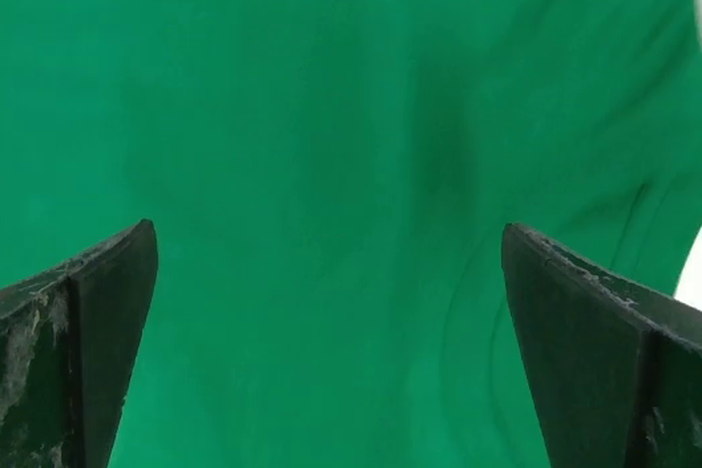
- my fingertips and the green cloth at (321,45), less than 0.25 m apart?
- yes
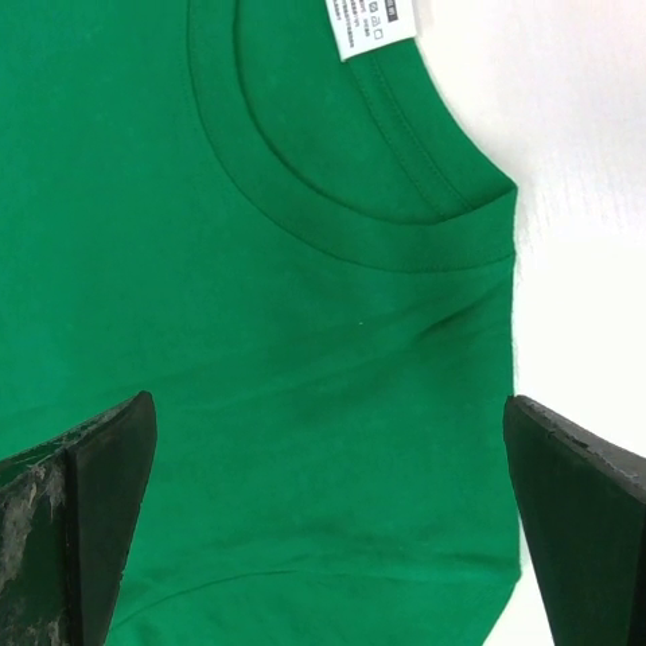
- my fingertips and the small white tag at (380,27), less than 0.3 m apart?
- yes
